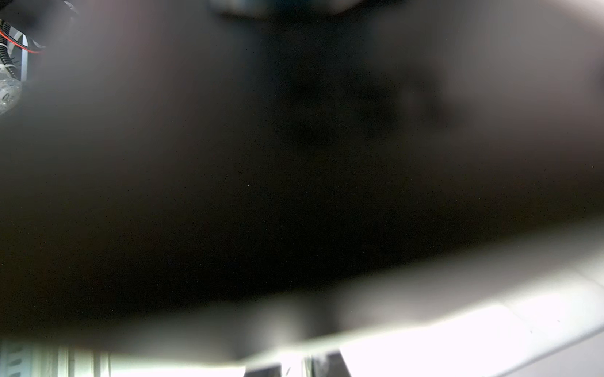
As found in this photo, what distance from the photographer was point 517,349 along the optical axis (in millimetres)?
182

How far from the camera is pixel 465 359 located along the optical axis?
18.6 centimetres

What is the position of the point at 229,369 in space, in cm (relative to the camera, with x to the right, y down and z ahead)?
(-6.2, 14.4, 20.8)

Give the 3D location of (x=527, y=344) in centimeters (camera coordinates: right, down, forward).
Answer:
(16.1, 10.4, 18.2)

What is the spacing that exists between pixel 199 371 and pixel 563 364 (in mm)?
276

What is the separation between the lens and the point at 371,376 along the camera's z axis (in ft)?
0.64

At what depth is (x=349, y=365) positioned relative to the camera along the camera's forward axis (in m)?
0.07

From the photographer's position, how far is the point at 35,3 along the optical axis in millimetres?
282

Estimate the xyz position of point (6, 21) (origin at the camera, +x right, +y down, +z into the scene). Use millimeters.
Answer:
(-361, -190, 284)

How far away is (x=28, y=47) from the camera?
0.32 meters

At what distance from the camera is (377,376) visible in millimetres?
193

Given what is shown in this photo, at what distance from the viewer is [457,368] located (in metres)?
0.18

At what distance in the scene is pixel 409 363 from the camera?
19.1 cm

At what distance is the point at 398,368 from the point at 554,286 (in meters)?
0.13

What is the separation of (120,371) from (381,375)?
236 mm
